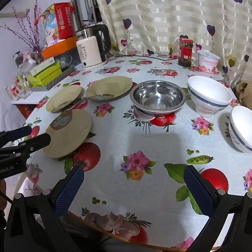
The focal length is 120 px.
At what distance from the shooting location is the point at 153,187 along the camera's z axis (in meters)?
0.164

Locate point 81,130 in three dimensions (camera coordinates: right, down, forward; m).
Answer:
(-0.104, 0.008, 0.264)

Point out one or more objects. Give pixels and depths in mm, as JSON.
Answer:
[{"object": "steel bowl", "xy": [157, 97], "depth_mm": 300}]

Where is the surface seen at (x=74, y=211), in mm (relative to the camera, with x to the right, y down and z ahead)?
(-91, 143, 150)

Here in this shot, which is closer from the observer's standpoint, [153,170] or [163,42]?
[153,170]

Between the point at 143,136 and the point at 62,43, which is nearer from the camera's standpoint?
the point at 143,136

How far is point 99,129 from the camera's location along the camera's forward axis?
26.4 cm

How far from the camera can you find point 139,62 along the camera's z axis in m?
0.525

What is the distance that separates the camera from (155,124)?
249 millimetres

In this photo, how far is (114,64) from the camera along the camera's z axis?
0.556 meters

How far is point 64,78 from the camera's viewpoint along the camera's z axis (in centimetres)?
58.2

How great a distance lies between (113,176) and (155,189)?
0.238 feet

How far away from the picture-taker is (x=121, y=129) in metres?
0.254

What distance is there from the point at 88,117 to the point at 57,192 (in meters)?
0.230

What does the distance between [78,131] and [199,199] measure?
0.864ft

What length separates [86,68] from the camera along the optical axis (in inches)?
22.48

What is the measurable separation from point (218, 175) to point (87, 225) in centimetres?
23.8

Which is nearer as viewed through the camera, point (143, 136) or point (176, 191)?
point (176, 191)
